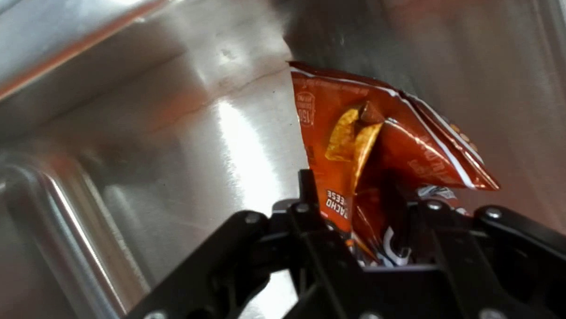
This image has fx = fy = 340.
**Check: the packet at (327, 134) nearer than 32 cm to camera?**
Yes

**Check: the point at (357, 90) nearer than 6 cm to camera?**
No

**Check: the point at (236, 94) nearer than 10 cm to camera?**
No

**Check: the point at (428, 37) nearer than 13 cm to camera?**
No

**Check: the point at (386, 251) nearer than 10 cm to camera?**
No

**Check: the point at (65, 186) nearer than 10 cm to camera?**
No

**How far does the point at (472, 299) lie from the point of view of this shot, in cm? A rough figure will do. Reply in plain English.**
Roughly 7 cm from the viewpoint.

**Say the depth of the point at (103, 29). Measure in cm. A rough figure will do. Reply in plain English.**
13 cm, roughly.

